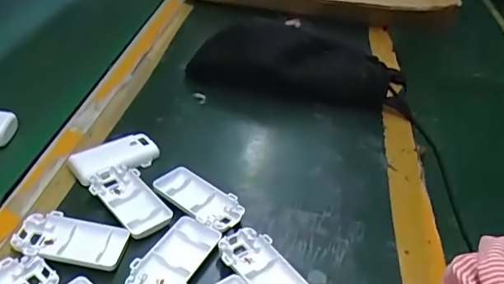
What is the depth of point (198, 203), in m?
0.463
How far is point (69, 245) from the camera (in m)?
0.406
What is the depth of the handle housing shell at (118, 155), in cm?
50.9
